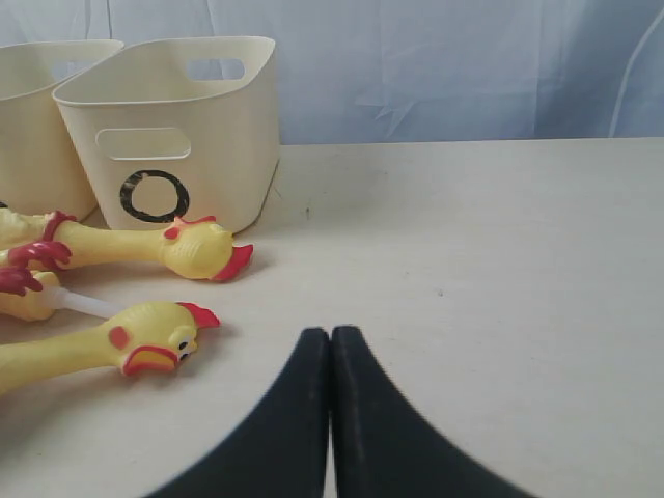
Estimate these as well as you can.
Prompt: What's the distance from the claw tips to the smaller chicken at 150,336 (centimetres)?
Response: About 25.4 centimetres

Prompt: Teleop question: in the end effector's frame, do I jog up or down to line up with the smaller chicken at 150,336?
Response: Down

